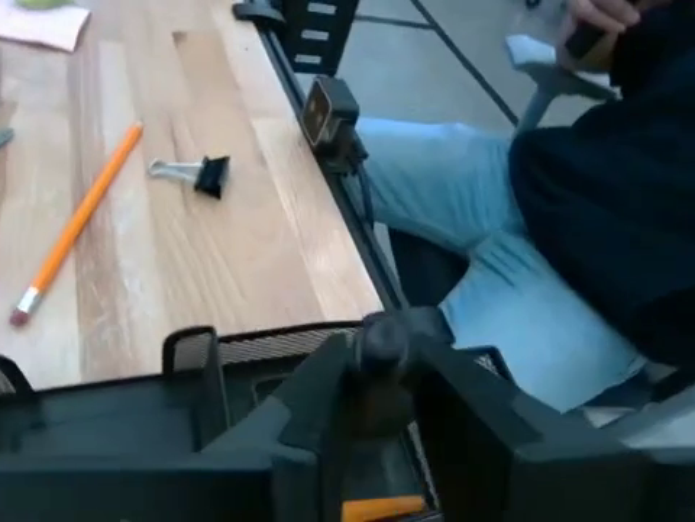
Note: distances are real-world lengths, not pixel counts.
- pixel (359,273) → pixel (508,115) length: 94.9 inches
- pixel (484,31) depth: 122.7 inches
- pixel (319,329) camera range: 9.8 inches
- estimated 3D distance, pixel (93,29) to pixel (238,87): 5.6 inches
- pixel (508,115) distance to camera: 96.7 inches
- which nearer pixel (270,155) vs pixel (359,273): pixel (359,273)
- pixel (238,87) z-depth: 16.9 inches
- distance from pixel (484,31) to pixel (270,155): 127.3 inches
